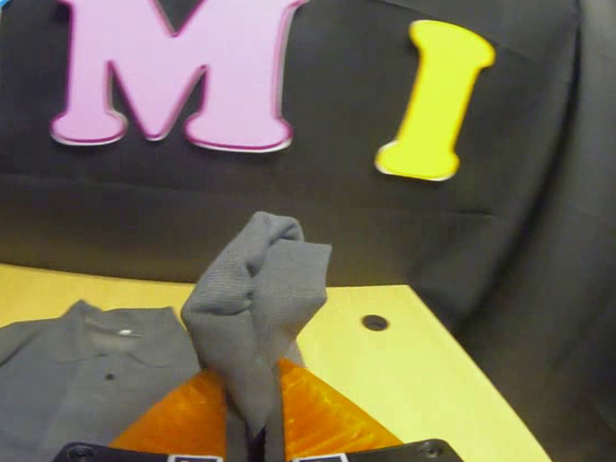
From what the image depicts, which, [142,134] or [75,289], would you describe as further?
[75,289]

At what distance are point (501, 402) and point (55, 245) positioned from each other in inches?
32.36

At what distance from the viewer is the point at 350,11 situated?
0.415 metres

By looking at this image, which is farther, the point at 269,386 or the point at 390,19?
the point at 390,19

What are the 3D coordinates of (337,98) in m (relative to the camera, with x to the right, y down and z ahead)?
(0.048, -0.216, 0.483)

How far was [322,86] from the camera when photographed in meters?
0.468

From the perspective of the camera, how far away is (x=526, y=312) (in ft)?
2.093

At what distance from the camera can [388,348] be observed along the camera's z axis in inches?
22.19

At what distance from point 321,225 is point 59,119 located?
1.539ft

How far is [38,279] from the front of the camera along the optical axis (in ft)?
1.803

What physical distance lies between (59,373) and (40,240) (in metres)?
0.303

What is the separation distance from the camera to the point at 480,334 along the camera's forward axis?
734mm

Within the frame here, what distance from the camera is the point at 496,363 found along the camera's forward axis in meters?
0.665

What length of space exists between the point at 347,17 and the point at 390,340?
22.97 inches

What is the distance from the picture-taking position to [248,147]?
1.618ft

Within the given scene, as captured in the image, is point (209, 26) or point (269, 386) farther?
point (209, 26)

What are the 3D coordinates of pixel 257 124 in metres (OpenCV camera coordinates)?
(-0.068, -0.170, 0.476)

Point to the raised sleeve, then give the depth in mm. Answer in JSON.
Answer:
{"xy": [256, 299], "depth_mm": 126}
